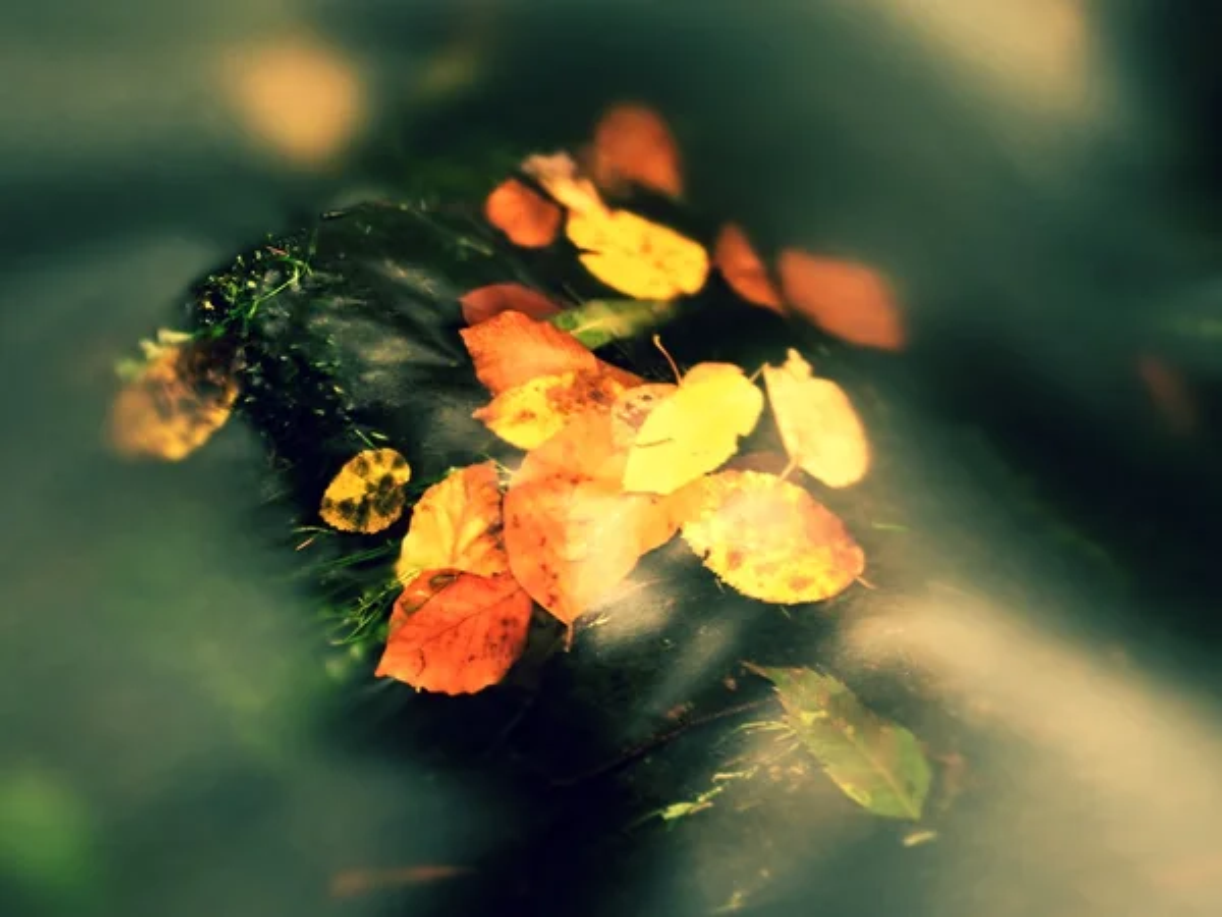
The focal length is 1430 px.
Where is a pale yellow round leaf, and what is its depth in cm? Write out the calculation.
Position in the image: (770, 538)
Edge pixels: (693, 500), (856, 577)
Size in the image = √((856 − 693)² + (577 − 500)²) = 180 px
Actual size ≈ 6.1 cm
Distance = focal length × actual size ÷ size in the image = 1430 × 6.1 ÷ 180 = 48.5 cm
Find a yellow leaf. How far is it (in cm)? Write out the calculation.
Position in the image: (620, 237)
Edge pixels: (524, 164), (695, 292)
Size in the image = √((695 − 524)² + (292 − 164)²) = 214 px
Actual size ≈ 8.0 cm
Distance = focal length × actual size ÷ size in the image = 1430 × 8.0 ÷ 214 = 53.5 cm
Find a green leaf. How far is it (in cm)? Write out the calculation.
Position in the image: (854, 742)
Edge pixels: (748, 665), (923, 807)
Size in the image = √((923 − 748)² + (807 − 665)²) = 225 px
Actual size ≈ 7.3 cm
Distance = focal length × actual size ÷ size in the image = 1430 × 7.3 ÷ 225 = 46.4 cm
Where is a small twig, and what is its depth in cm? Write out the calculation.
Position in the image: (656, 744)
Edge pixels: (552, 785), (770, 697)
Size in the image = √((770 − 552)² + (785 − 697)²) = 235 px
Actual size ≈ 7.5 cm
Distance = focal length × actual size ÷ size in the image = 1430 × 7.5 ÷ 235 = 45.6 cm
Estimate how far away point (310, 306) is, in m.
0.51
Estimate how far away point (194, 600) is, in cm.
47.9
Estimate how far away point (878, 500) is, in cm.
49.9
